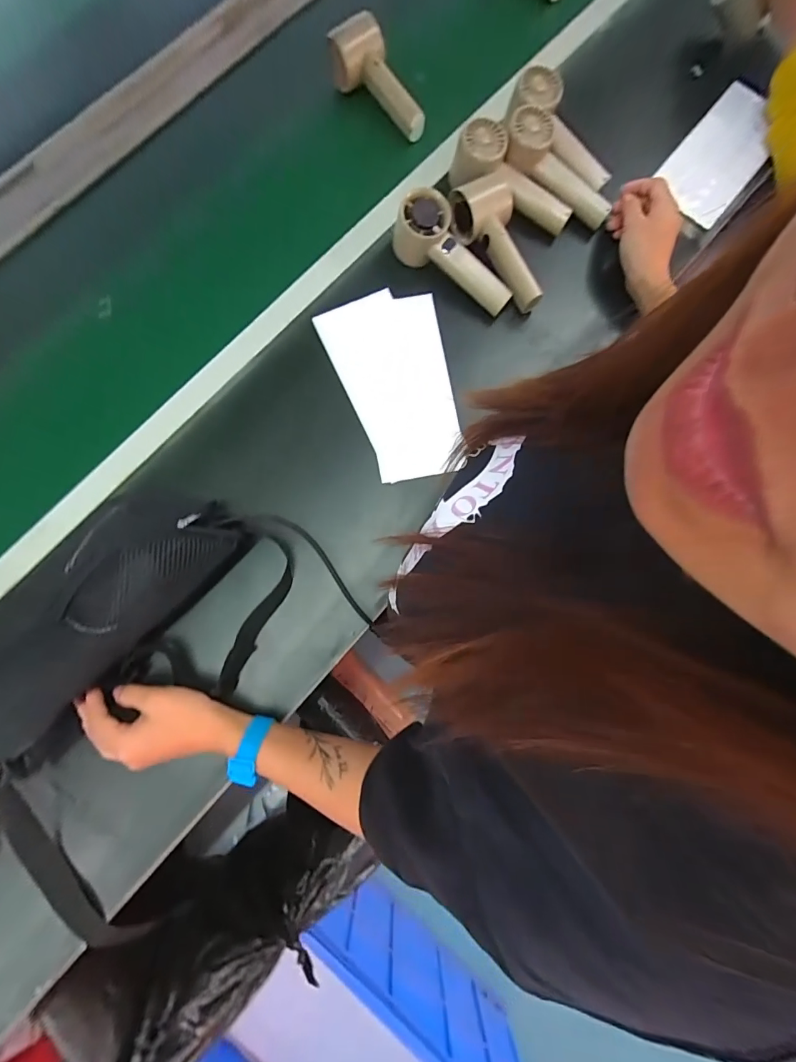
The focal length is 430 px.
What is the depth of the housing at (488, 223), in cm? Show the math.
Edges: (481, 176), (522, 314)
True size ≈ 17.2 cm
Size in pixels = √((522 − 481)² + (314 − 176)²) = 144 px
Depth = focal length × true size / size in pixels = 430 × 17.2 / 144 = 51.4 cm
